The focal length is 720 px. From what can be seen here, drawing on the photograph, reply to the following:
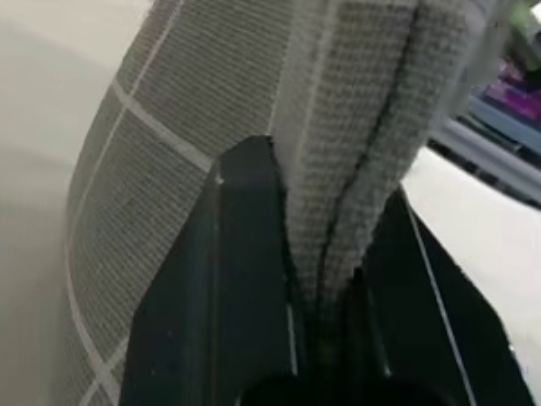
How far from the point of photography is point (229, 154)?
79mm

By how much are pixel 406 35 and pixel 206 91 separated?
0.226 ft

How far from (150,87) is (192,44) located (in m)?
0.013

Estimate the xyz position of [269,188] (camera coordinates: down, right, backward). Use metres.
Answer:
(-0.002, 0.000, -0.071)

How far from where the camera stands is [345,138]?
0.214 ft

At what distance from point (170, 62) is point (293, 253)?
82 mm

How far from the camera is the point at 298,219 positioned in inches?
2.64

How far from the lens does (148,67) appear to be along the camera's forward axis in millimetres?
144

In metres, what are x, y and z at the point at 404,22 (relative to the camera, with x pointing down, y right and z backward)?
(-0.016, 0.012, -0.064)

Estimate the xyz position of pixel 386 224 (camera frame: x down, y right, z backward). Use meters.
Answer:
(0.002, 0.011, -0.069)

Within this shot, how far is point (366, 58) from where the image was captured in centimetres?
6.4

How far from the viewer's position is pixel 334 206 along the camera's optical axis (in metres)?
0.066

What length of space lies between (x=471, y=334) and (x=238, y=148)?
3.2 centimetres

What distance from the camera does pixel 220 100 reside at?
0.125 metres

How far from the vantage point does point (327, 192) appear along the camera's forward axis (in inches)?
2.60

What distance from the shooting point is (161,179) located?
0.127m
